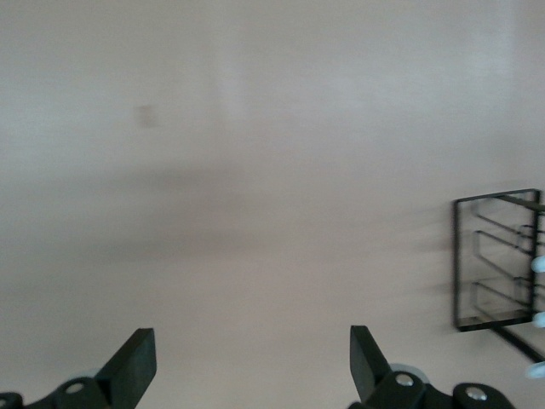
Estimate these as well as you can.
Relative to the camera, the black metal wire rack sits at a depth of 52 cm.
